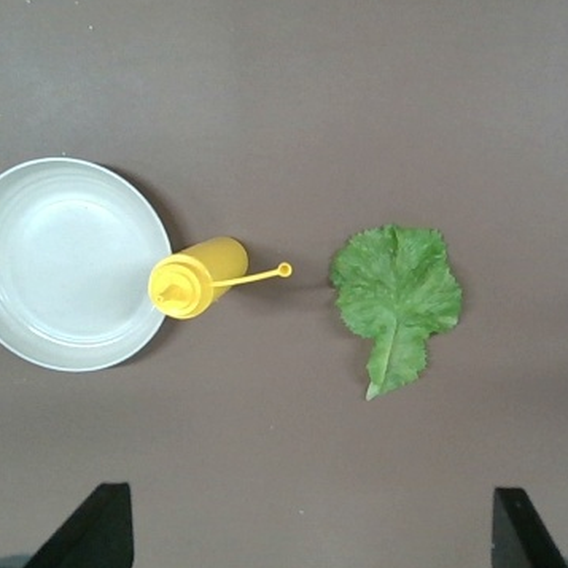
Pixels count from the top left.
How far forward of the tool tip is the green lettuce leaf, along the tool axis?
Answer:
0.410 metres along the approach axis.
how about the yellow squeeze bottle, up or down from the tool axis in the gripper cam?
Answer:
Up, in the camera frame.
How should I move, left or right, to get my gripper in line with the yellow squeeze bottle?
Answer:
Left, judging by the image.
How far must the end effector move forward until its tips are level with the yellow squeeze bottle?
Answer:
Looks like 0.273 metres.
